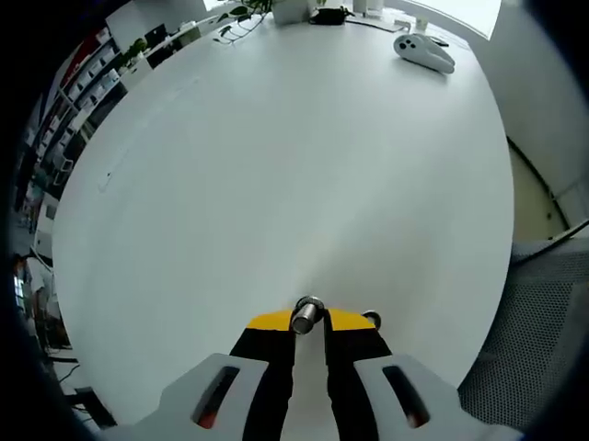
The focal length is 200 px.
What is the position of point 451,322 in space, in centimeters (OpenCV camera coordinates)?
(12.4, 8.5, 11.7)

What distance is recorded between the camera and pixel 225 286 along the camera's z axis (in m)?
0.144

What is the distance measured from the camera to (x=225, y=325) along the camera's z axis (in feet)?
0.438

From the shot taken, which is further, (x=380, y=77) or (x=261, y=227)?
(x=380, y=77)

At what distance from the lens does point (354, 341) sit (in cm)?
6.9

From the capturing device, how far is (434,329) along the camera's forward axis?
0.387ft

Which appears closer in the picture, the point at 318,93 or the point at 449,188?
the point at 449,188

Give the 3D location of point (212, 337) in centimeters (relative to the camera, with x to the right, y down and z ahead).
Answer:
(-8.0, 9.5, 13.0)

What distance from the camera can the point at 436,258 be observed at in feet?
0.448

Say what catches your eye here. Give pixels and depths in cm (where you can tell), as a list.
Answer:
- small washer (371, 319)
- white round table (276, 155): 17.9 cm
- metal threaded stud (306, 313)

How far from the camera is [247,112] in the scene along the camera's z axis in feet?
0.677

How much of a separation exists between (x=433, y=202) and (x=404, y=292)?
3.41 inches

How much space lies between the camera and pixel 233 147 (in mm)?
188

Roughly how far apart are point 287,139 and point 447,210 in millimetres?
173

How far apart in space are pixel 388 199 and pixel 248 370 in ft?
0.512

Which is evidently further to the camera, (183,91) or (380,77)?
(183,91)

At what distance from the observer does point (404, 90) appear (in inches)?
8.18

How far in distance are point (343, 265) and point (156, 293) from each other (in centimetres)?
18.3
